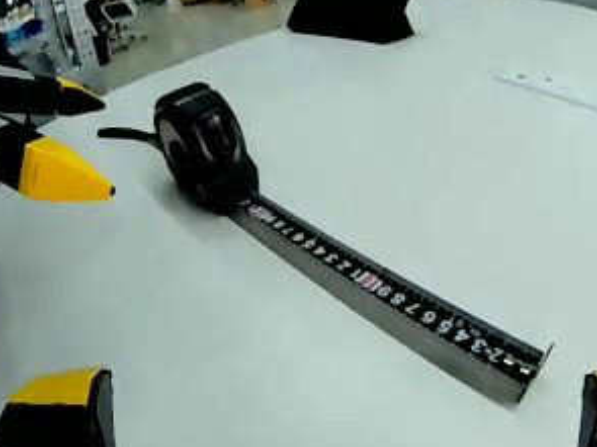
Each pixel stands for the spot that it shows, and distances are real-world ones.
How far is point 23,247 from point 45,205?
2.65 inches

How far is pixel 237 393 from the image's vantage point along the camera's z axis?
0.657ft

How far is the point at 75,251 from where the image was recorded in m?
0.302

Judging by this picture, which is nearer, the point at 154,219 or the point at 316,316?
the point at 316,316

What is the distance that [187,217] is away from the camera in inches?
12.46

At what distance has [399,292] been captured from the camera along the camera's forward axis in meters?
0.222

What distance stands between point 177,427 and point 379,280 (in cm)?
13.3

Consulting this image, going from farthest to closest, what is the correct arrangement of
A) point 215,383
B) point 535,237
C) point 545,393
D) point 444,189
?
point 444,189 > point 535,237 > point 215,383 > point 545,393

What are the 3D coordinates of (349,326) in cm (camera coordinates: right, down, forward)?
(2.6, 5.6, 22.4)

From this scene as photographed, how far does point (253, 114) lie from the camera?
0.438 metres

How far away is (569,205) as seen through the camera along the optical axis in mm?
263

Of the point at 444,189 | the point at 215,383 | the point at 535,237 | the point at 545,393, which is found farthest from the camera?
the point at 444,189

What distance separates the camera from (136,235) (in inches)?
12.02

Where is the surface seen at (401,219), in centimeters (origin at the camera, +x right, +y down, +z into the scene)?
(6.9, -0.2, 28.3)

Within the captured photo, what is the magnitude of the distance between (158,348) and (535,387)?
0.195 m

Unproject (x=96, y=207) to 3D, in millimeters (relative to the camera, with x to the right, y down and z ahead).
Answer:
(-177, -9, 346)

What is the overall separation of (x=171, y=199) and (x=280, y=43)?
417mm

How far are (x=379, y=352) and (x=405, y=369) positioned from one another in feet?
0.053

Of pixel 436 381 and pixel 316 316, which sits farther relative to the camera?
pixel 316 316

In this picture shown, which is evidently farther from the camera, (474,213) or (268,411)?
(474,213)

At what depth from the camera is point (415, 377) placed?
0.193 m

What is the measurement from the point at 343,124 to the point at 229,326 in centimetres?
23.6

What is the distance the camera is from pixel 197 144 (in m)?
0.287
